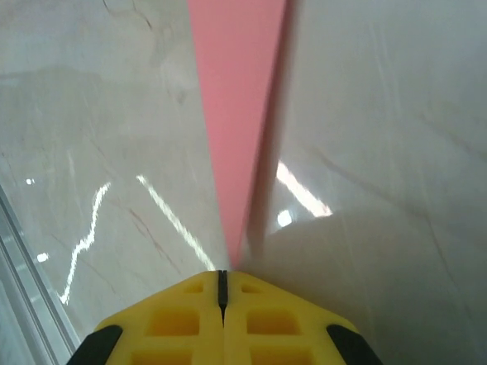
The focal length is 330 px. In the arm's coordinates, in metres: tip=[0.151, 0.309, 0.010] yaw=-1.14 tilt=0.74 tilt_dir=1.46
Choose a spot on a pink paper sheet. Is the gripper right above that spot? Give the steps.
Pink paper sheet: at (236, 5)
Going straight down, the gripper lands at: (230, 286)
Gap right in the picture ≈ 0.005 m
Gap up in the picture ≈ 0.077 m
Picture right, in the arm's axes = (cos(yaw), sin(yaw)) = (cos(-1.14), sin(-1.14)) = (0.418, -0.909)
Picture up, in the arm's axes = (-sin(yaw), cos(yaw)) = (0.909, 0.418)
Move = gap right · picture right + gap up · picture up = 0.005 · (0.418, -0.909) + 0.077 · (0.909, 0.418) = (0.072, 0.028) m
Target = tip + move = (0.151, 0.309) + (0.072, 0.028) = (0.223, 0.337) m
Length of the move = √(0.072² + 0.028²) = 0.077 m
Lined up (within 0.02 m)? 0.077 ≥ 0.02, so no
